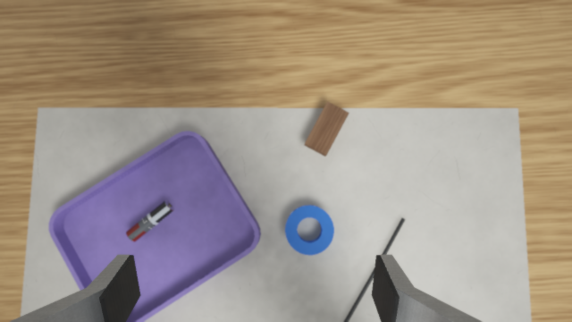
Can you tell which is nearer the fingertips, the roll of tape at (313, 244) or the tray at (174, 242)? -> roll of tape
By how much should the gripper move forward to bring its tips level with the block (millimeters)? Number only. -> 312
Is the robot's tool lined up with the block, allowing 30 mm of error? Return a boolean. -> False
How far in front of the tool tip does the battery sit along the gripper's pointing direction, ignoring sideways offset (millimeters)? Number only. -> 267
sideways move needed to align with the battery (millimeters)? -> left 163
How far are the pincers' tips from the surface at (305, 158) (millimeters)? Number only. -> 324
